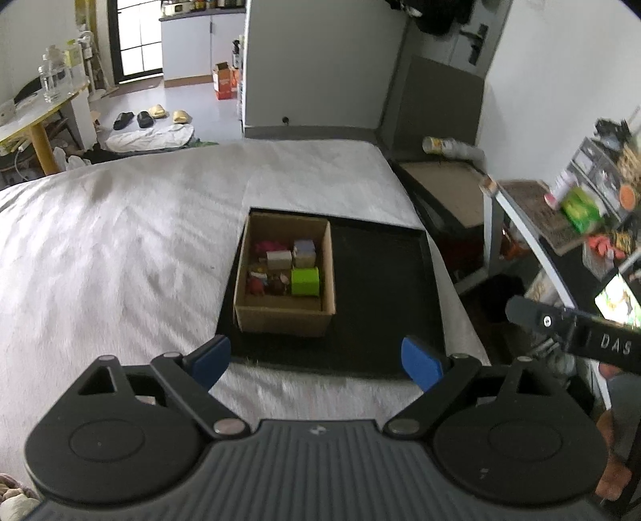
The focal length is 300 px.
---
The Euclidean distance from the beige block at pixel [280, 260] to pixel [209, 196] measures 29.7 cm.
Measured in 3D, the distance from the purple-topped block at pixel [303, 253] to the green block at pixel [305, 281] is 6.3 cm.
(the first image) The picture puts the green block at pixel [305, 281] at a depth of 50.8 cm.
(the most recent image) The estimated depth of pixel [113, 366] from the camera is 7.7 cm.
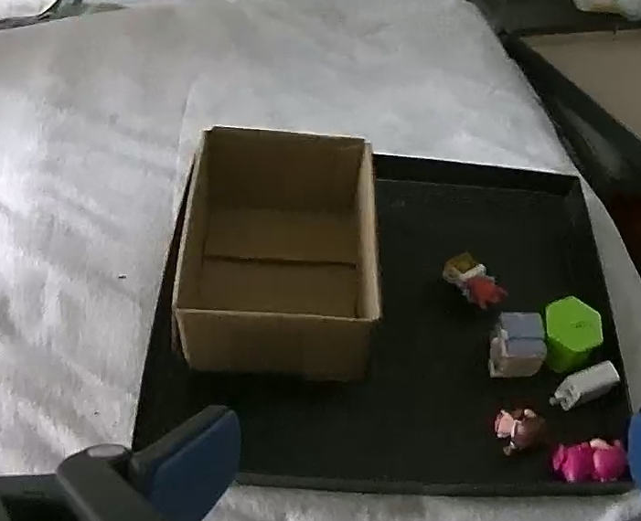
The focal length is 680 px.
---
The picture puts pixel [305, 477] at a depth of 47.2 cm.
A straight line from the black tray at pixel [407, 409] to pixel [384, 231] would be 18.9 cm long.
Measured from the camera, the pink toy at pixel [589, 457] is 48.6 cm away.
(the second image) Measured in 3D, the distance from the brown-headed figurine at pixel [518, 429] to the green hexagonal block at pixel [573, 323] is 10.7 cm.
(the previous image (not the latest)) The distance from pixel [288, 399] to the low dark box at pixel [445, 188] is 78.6 cm.
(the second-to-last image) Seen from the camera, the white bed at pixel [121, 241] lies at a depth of 57.3 cm.
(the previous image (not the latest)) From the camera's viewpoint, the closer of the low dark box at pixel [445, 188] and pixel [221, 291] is pixel [221, 291].
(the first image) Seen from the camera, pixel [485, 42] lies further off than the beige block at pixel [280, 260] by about 27.3 cm.
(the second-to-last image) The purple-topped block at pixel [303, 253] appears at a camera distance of 54.4 cm.
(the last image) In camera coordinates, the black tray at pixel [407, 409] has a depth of 52.9 cm.
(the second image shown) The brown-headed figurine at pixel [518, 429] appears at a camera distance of 50.3 cm.
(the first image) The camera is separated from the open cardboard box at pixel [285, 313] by 42.0 cm.
